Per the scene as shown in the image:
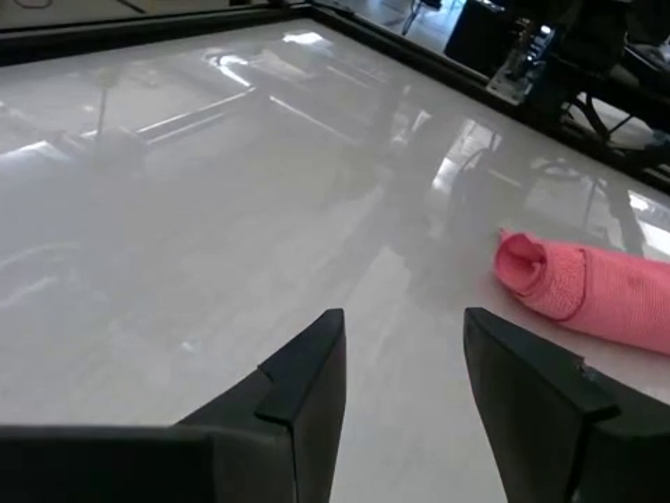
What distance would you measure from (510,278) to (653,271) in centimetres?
9.0

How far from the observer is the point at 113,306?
0.218 meters

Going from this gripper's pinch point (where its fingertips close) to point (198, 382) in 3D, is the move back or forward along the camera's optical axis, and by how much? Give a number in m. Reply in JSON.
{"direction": "forward", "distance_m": 0.093}

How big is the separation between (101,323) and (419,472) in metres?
0.158

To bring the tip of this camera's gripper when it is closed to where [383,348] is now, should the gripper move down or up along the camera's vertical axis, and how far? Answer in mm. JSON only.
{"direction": "down", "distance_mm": 34}

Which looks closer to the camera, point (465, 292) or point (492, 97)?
point (465, 292)

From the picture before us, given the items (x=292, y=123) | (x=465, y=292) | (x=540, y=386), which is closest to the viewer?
(x=540, y=386)

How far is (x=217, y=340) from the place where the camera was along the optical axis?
22.1 centimetres

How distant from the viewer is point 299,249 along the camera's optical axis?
29.1cm

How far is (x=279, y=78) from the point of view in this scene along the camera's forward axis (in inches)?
19.20

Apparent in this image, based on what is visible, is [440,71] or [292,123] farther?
[440,71]

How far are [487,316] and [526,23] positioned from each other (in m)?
0.499

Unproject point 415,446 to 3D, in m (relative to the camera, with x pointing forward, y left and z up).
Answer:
(0.209, -0.038, -0.091)

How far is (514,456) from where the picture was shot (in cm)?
7.7

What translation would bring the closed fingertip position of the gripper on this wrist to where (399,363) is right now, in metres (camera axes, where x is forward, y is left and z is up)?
(0.136, -0.019, -0.041)

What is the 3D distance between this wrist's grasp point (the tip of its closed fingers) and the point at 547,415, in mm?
46

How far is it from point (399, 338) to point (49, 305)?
17.4 cm

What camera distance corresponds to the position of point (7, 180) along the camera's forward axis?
25.8cm

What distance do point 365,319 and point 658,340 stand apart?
189 mm

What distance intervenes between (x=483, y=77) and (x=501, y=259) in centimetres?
39.9

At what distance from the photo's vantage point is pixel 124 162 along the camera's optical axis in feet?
0.995

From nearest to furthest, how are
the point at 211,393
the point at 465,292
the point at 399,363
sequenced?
the point at 211,393 < the point at 399,363 < the point at 465,292

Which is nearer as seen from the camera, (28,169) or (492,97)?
(28,169)

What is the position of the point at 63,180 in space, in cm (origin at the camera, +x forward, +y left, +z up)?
(27.2, 15.8, 4.1)

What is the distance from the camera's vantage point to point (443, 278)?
0.315 metres

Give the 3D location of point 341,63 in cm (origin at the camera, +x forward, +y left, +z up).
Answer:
(58.2, -0.9, 24.1)

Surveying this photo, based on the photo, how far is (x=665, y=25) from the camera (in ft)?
1.218
